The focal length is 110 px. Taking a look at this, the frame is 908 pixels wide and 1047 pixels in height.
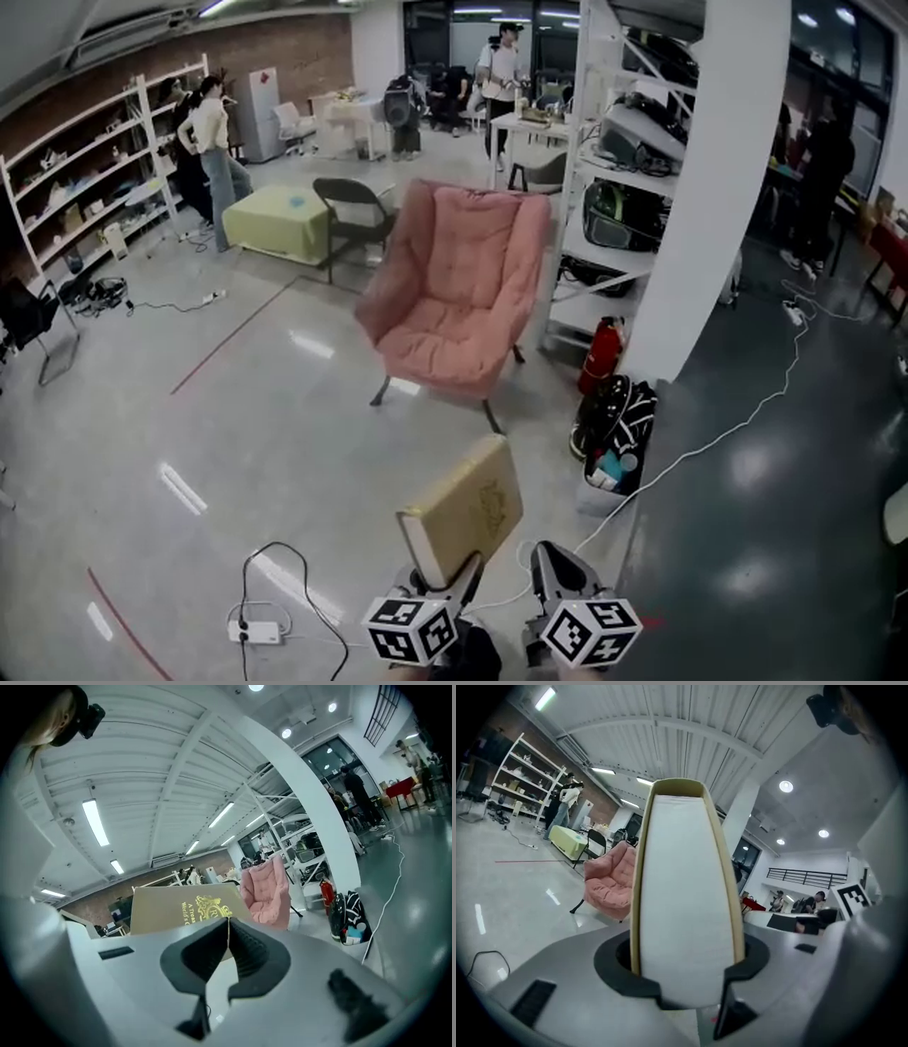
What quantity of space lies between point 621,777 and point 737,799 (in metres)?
4.43

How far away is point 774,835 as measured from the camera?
17.419ft

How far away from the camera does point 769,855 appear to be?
649.0 cm

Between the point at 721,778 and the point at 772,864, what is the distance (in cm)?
778.2

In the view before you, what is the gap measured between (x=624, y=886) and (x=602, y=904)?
0.38m

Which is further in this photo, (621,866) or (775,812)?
(775,812)

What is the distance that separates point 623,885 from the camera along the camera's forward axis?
112.4 centimetres

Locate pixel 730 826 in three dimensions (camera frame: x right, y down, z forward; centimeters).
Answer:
(61.9, -49.8, 124.5)

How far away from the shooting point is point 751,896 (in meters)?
6.65

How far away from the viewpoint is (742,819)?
3.993 feet

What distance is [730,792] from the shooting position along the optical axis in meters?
1.99

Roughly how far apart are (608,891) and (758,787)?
2.29 m

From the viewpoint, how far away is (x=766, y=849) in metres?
6.43

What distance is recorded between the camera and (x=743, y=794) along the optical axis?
121.0cm

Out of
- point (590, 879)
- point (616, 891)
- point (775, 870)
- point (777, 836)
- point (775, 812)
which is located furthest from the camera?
point (775, 870)

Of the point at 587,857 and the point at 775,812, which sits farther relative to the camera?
the point at 775,812

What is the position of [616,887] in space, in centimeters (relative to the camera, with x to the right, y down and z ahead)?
(-68.3, 23.6, 101.2)

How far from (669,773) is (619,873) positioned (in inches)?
108.04

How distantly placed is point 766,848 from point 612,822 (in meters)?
10.11

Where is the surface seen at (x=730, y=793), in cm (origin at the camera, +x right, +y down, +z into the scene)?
(111.3, -165.6, 204.4)

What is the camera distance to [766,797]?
3.47 m

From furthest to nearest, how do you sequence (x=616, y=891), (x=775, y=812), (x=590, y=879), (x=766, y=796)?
(x=775, y=812) > (x=766, y=796) > (x=616, y=891) > (x=590, y=879)

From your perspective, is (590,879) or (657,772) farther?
(657,772)
